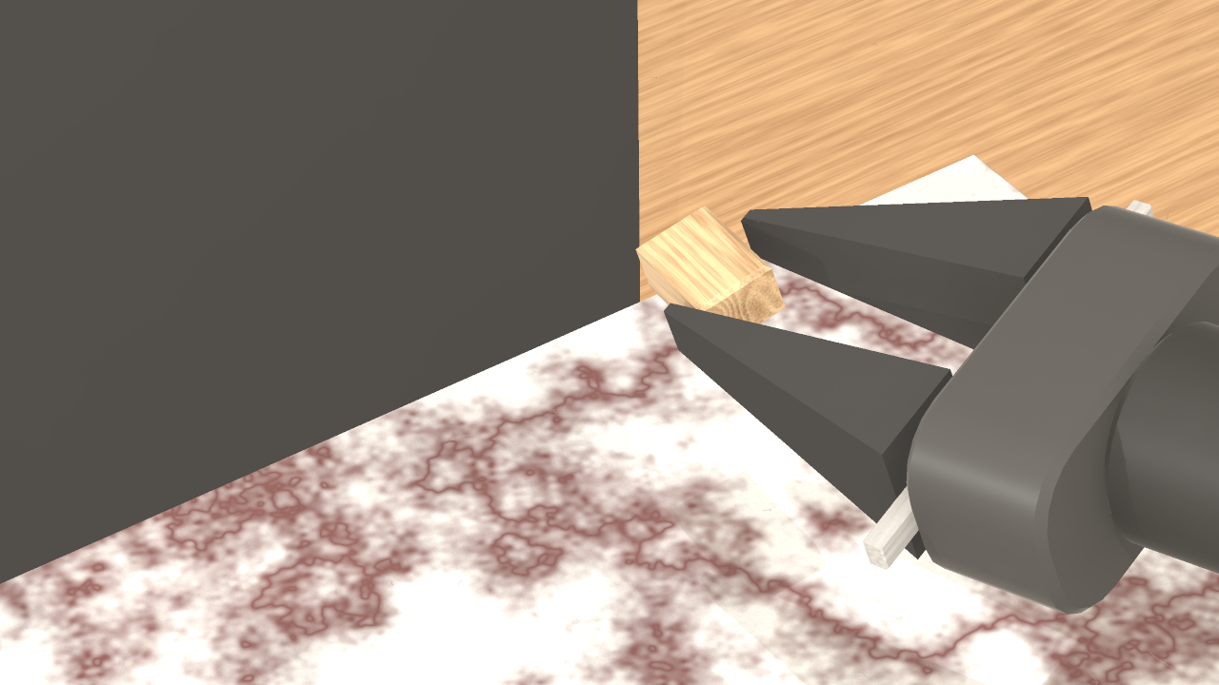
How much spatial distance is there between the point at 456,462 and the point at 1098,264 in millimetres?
408

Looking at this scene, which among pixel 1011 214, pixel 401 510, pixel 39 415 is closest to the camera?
pixel 1011 214

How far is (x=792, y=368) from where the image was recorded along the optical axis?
41.49 inches

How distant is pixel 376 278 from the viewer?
1.724 metres

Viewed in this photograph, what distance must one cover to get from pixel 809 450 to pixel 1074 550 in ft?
0.282

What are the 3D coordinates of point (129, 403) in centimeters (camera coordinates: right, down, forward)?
(-19.5, 2.5, 168.1)

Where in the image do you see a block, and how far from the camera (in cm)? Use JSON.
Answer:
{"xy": [709, 270], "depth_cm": 109.6}

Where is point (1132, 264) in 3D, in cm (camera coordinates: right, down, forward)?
(13.0, -1.9, 102.6)

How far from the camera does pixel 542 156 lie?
1.742 meters

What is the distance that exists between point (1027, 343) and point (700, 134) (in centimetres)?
179.2

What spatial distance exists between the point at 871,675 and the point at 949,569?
286mm

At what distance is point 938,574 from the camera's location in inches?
53.16

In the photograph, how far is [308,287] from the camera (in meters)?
1.704

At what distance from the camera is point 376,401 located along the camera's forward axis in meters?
1.765

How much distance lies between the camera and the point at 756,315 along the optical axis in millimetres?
1098

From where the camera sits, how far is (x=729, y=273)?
1.093 m

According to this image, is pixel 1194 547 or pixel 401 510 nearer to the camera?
pixel 1194 547

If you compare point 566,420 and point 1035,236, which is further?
point 566,420
